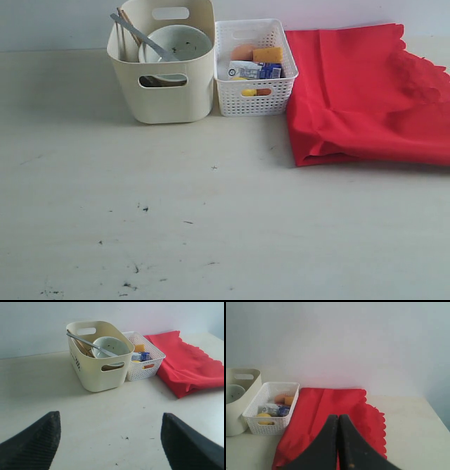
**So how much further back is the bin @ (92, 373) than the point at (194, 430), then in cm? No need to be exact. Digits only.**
41

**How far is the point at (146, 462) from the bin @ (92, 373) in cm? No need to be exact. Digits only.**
27

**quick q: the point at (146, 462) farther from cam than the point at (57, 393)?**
No.

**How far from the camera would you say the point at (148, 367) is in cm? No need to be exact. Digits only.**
61

